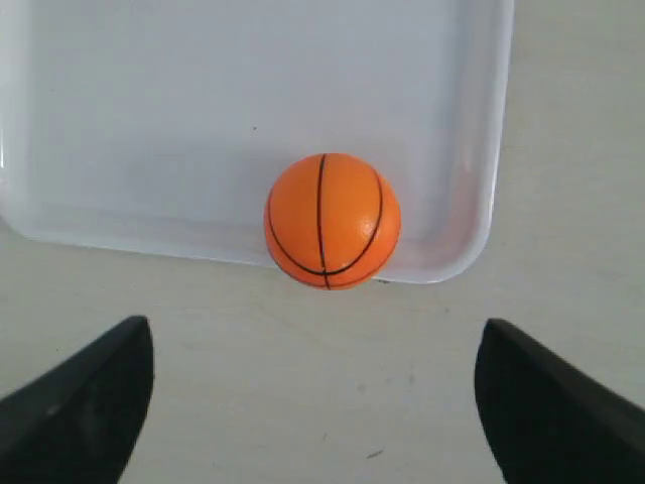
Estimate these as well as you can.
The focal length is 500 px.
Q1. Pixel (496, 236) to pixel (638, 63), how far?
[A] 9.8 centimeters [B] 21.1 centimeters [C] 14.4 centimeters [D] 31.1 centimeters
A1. A

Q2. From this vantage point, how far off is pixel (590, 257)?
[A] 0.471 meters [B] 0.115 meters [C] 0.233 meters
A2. C

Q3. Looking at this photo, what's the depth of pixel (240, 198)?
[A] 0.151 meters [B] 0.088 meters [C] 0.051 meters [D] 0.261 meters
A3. D

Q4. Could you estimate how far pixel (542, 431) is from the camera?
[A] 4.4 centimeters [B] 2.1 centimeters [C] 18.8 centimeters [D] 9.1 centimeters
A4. D

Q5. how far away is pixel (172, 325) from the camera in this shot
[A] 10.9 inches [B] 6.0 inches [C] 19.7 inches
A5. A

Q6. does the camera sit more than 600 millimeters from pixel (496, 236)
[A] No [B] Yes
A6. A

